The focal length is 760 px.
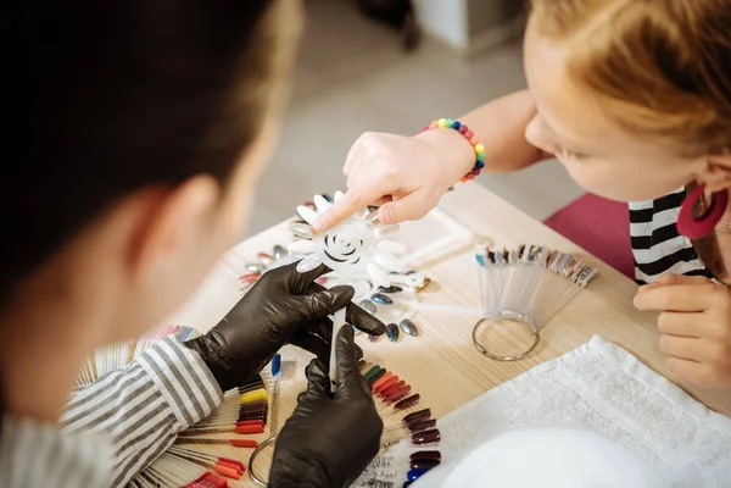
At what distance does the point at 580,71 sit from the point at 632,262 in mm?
596

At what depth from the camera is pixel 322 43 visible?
2.77 metres

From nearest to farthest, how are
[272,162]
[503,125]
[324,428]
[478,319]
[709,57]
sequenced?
[709,57]
[324,428]
[478,319]
[503,125]
[272,162]

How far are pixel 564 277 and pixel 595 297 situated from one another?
0.04 meters

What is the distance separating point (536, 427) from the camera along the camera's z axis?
676mm

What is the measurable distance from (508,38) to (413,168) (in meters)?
1.86

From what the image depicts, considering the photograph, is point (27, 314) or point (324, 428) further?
point (324, 428)

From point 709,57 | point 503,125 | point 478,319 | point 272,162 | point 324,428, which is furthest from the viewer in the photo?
point 272,162

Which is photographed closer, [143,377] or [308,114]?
[143,377]

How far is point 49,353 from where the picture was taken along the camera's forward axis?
43 cm

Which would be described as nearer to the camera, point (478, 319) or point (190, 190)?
point (190, 190)

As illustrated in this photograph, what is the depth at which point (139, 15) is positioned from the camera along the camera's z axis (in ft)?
1.14

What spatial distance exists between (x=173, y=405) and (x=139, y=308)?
333 millimetres

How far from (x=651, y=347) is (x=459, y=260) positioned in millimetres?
251

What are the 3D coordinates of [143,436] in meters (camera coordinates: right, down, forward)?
(-0.22, 0.19, 0.74)

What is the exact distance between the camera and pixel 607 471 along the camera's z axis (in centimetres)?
61

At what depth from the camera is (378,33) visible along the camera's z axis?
2766mm

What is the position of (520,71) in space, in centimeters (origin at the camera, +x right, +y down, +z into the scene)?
(50, -56, 246)

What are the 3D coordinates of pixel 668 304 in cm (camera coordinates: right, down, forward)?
(30, 6, 75)

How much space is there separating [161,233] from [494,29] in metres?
2.35

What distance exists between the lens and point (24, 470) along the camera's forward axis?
0.44 meters

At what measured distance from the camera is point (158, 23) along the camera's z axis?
356 millimetres

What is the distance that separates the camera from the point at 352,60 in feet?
8.68
